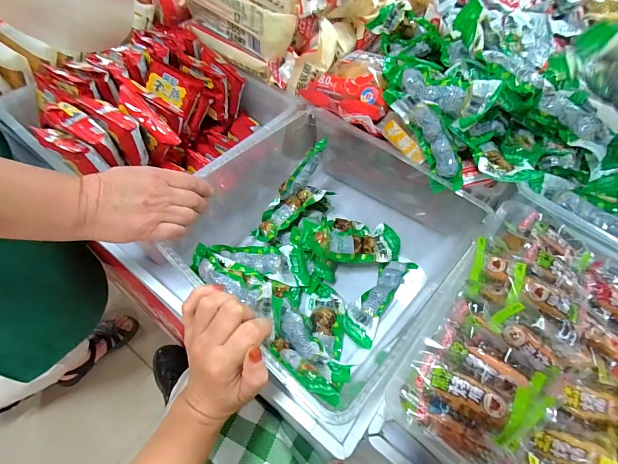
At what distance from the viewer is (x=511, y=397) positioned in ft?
0.902

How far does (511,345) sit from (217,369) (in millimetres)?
257

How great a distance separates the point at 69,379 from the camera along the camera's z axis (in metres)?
0.969

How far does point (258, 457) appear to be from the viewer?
1.444ft

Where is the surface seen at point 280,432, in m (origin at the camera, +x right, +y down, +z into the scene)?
(-0.039, 0.271, 0.466)

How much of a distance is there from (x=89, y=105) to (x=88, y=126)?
0.046 meters

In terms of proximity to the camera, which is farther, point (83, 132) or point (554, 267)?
point (83, 132)

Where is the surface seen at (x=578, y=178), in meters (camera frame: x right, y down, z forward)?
(0.346, -0.068, 0.446)

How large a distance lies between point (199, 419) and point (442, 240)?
0.414 meters

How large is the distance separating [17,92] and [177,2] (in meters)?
0.275

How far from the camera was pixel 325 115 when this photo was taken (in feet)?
1.624

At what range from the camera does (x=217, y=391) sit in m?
0.291

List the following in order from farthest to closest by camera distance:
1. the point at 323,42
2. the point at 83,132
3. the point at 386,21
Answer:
the point at 386,21 → the point at 323,42 → the point at 83,132

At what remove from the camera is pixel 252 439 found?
1.469 ft

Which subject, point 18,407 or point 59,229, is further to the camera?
point 18,407

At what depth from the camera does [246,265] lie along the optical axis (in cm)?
47.9

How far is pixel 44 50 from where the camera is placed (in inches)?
18.87

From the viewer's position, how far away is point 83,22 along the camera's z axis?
52.3 cm

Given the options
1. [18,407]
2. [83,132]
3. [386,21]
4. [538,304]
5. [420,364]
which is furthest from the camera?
[18,407]

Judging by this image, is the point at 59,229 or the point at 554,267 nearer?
the point at 59,229

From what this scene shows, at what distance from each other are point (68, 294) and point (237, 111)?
45.4 cm

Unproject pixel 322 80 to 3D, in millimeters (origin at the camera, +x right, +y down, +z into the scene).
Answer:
(18, -212, 478)

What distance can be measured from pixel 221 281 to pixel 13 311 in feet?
1.299
